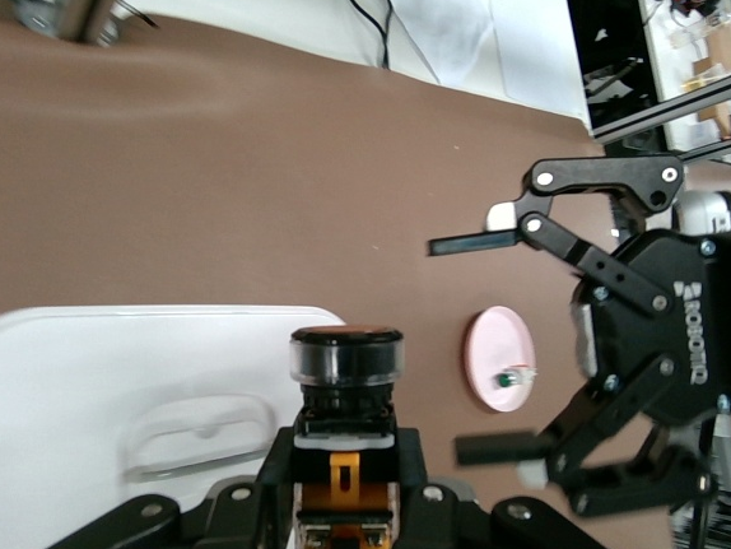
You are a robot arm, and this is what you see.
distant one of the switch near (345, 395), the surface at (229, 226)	the surface at (229, 226)
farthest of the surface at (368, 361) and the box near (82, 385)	the box near (82, 385)
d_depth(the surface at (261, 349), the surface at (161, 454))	6.7 cm
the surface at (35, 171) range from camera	47.2 cm
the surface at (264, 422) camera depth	41.3 cm
